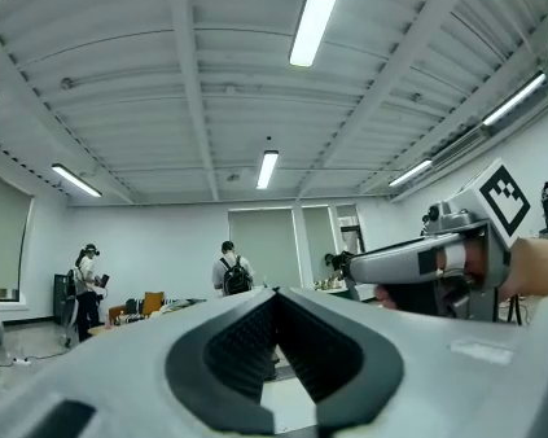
[request] I need to know which of point (397,42) and point (408,214) is farther from the camera. Answer in a sentence.
[reply] Comparing how far point (397,42) and point (408,214) are from the camera, the farther is point (408,214).
[request] Camera distance of point (417,230)? Use feet. Answer in a sentence.
[reply] The camera is separated from point (417,230) by 15.8 feet.
[request] distance from camera to point (207,293)? Use feet. Answer in a sentence.
[reply] From where the picture was taken, point (207,293) is about 13.0 feet away.
